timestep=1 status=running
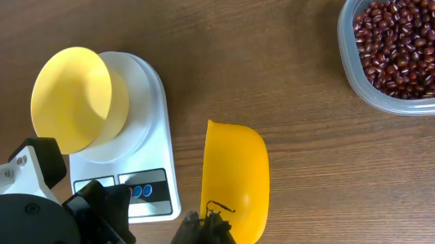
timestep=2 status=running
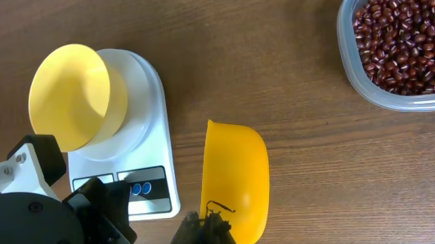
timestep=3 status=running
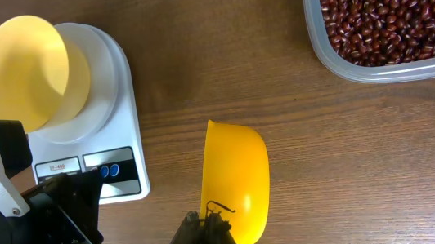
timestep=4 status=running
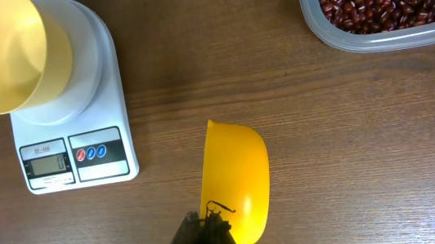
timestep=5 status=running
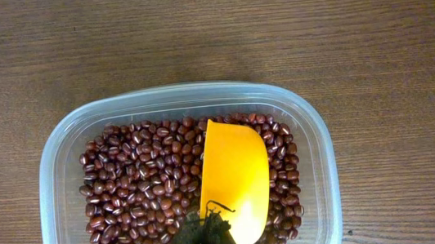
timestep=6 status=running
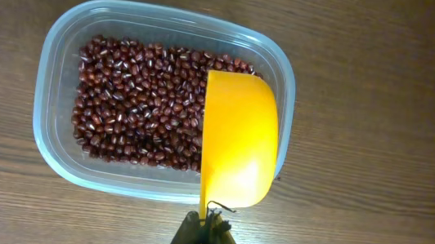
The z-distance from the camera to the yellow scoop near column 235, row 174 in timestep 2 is 11.7 cm.
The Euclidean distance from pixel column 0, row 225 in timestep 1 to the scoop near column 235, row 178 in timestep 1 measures 11.2 cm.
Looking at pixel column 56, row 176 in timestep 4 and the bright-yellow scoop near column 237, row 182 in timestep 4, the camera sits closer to the bright-yellow scoop near column 237, row 182 in timestep 4.
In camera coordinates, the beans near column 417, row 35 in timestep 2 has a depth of 22.4 cm.
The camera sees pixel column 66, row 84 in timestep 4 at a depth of 27.5 cm.
